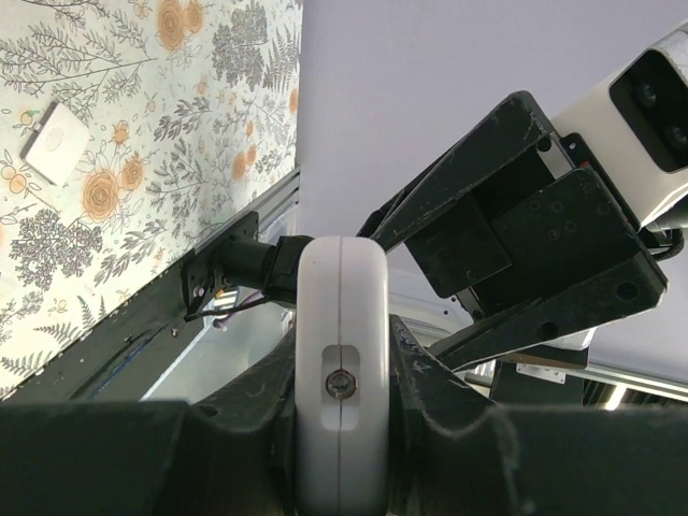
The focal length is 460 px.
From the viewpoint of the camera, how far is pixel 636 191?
0.18 m

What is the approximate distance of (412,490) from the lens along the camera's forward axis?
79 mm

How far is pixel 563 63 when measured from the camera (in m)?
0.70

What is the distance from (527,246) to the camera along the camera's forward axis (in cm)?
20.4

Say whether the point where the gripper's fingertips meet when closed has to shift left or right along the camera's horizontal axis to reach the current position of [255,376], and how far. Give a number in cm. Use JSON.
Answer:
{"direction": "left", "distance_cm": 2.1}

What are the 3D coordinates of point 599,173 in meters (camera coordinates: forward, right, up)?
(0.187, 0.106, 0.035)

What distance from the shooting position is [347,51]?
771 millimetres

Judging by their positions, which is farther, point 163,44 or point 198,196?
point 198,196

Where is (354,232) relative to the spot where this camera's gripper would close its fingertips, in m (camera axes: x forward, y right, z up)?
(0.766, 0.018, 0.070)

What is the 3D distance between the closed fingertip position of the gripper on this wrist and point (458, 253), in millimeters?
96

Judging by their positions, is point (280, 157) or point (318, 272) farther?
point (280, 157)

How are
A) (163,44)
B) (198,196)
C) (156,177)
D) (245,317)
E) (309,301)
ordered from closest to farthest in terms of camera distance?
(309,301) → (163,44) → (156,177) → (198,196) → (245,317)

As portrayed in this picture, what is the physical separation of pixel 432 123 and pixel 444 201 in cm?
64.0

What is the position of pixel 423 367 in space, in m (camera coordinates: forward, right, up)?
(0.104, 0.018, -0.025)

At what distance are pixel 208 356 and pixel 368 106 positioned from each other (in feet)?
1.60

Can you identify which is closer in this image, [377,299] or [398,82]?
[377,299]

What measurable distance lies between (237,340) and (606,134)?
639 millimetres

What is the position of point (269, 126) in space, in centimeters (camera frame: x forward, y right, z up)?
(69.7, -11.1, 19.7)

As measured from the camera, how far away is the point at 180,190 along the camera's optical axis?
19.48 inches

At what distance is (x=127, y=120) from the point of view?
0.39 m

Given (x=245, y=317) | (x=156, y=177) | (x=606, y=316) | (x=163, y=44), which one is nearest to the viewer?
(x=606, y=316)

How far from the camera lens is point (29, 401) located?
0.35m

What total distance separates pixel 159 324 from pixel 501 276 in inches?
15.86

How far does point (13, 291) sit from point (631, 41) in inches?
32.05

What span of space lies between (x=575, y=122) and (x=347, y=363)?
16.6cm

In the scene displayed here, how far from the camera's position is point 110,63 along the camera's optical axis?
0.36m

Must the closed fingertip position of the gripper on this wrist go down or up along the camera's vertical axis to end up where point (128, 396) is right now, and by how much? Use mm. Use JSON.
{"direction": "down", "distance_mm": 119}
